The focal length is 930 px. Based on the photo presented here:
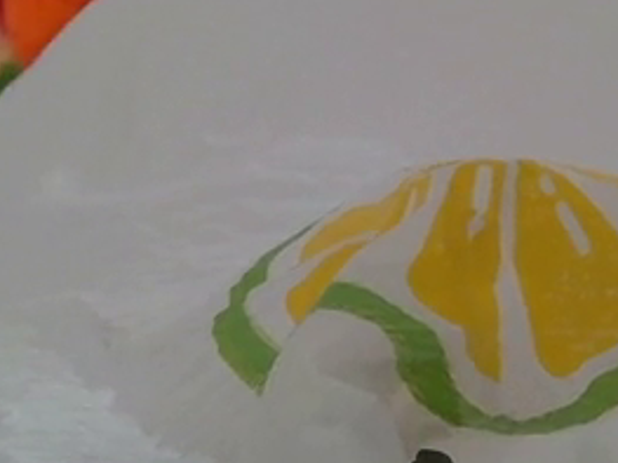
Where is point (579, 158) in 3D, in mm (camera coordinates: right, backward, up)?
(73, -245, 20)

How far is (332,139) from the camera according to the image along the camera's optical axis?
10.50 inches

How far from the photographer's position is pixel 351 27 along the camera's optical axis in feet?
0.89

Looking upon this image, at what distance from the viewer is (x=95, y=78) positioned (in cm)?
28.4

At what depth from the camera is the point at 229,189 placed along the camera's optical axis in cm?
27.0

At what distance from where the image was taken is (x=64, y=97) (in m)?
0.28

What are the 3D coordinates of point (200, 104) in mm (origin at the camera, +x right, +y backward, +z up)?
(-31, -276, 38)

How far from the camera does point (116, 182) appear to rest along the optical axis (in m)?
0.28

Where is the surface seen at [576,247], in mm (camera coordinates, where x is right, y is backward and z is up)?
(70, -235, -4)

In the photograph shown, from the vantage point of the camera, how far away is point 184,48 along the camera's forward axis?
0.28 m

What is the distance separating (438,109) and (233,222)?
66 millimetres

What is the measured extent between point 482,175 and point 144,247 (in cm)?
9.8

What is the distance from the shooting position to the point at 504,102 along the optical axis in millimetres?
255

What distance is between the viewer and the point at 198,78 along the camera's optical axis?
10.92 inches
